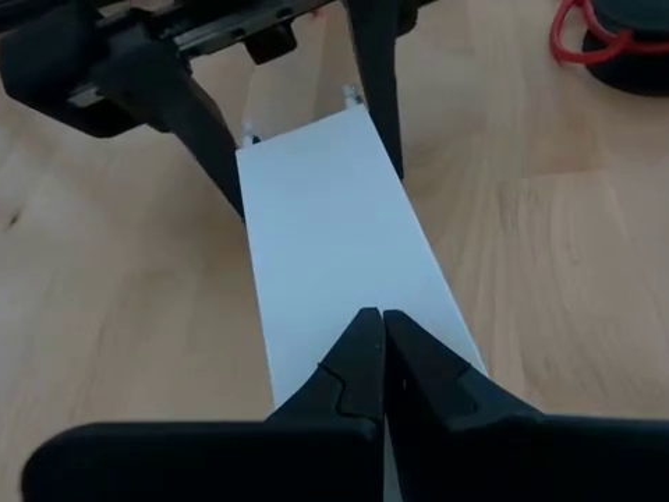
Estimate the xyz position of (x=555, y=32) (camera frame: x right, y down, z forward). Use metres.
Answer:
(0.103, -0.102, 0.211)

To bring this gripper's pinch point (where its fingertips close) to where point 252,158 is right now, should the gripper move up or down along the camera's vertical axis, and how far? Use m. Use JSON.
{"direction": "up", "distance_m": 0.049}

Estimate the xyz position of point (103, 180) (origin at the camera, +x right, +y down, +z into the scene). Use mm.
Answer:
(-123, -37, 240)

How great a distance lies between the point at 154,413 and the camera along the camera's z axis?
0.17 m

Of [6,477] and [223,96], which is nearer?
[6,477]

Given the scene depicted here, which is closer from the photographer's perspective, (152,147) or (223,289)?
(223,289)

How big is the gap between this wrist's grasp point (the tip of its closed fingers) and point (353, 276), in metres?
0.01

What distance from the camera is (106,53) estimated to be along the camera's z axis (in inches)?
6.19

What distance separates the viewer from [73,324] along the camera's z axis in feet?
0.64

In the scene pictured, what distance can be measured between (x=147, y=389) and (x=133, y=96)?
108 mm

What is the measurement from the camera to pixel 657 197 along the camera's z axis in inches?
6.36

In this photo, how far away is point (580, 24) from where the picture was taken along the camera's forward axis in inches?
8.52

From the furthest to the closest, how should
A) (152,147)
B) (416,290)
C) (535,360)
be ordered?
1. (152,147)
2. (535,360)
3. (416,290)

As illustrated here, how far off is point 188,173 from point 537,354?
0.18 metres

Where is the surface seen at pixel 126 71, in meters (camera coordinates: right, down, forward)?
(-0.072, -0.062, 0.156)

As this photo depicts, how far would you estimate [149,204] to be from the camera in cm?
22.3

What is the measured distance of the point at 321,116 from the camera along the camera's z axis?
228 mm

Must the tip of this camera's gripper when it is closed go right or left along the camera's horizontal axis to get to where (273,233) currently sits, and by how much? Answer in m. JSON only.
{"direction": "left", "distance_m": 0.026}

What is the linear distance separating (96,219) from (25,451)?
108 mm

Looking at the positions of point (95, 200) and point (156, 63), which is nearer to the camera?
point (156, 63)

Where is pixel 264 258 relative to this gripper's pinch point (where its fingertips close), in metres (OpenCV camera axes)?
(-0.029, -0.017, 0.014)

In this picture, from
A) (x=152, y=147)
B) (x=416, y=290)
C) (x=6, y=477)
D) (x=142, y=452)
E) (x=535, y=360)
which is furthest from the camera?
(x=152, y=147)

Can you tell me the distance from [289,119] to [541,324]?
154 millimetres

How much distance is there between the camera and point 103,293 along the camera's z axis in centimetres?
20.0

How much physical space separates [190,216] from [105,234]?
0.149 feet

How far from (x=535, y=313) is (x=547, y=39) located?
0.14 meters

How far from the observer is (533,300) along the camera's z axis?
0.15 meters
